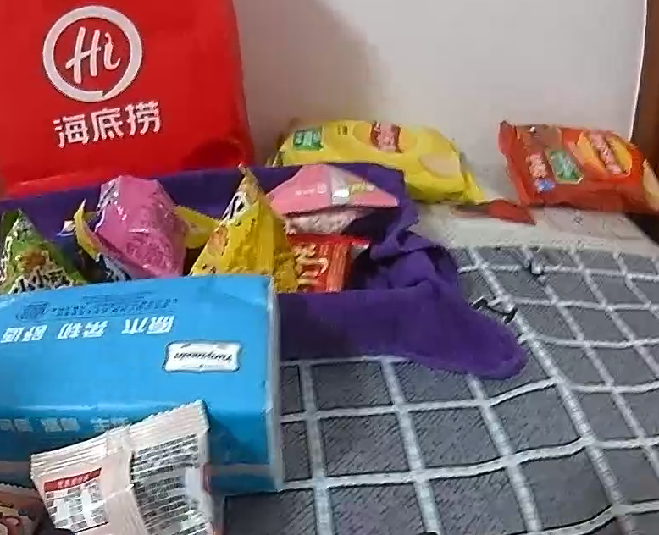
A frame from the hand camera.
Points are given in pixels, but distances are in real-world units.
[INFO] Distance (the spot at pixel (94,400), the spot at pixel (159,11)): 12.7 inches.
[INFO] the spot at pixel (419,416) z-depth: 9.3 inches.
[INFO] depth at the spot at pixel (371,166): 16.7 inches.
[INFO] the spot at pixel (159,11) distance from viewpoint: 14.3 inches.
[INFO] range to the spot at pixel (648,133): 21.2 inches.
